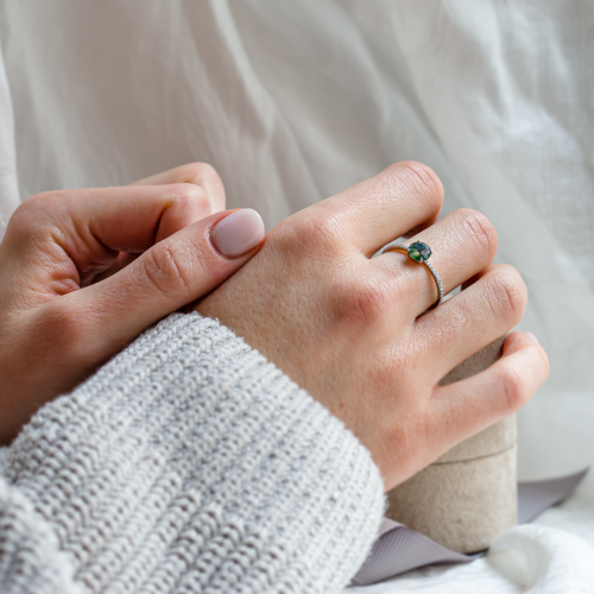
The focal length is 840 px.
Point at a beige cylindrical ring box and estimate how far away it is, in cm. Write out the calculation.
Position in the image: (465, 481)
Edges: (446, 545), (505, 336)
Size in the image = sqrt((505 - 446)^2 + (545 - 336)^2) = 217 px
Physical size: about 6.0 cm
Distance from the camera = focal length * physical size / size in the image = 840 * 6.0 / 217 = 23.2 cm
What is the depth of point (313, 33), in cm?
26.2
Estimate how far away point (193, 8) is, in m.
0.26
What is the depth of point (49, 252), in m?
0.22
